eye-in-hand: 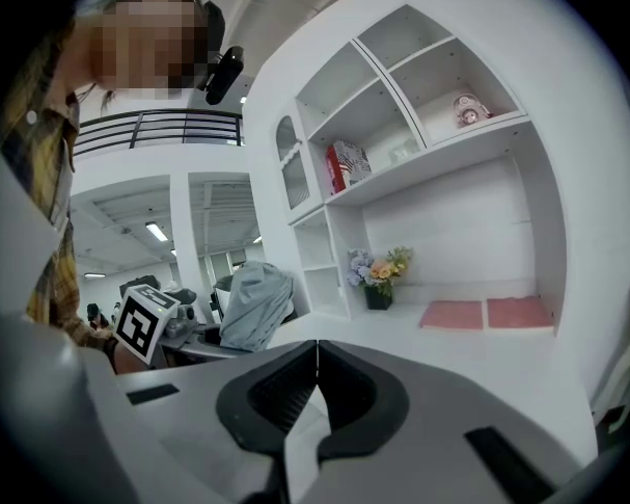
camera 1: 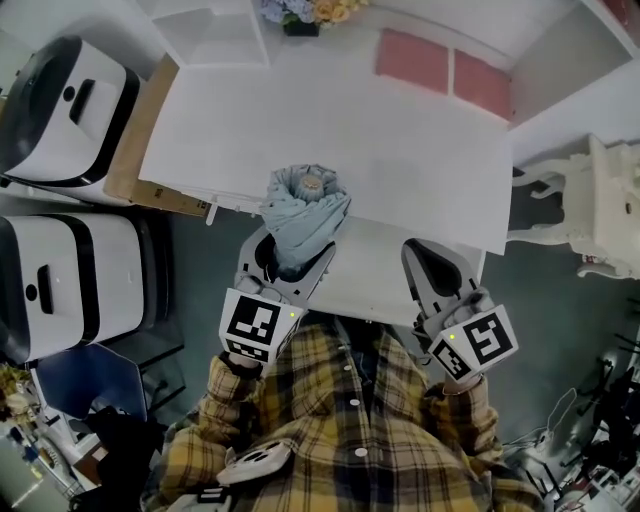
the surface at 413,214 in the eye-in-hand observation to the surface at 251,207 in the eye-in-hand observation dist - 3.29 meters
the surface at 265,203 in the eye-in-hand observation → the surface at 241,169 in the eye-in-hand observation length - 0.76 meters
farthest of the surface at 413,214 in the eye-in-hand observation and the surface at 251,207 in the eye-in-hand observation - the surface at 251,207 in the eye-in-hand observation
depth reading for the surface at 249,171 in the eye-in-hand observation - 1.86 meters
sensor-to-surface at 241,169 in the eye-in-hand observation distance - 1.84 meters
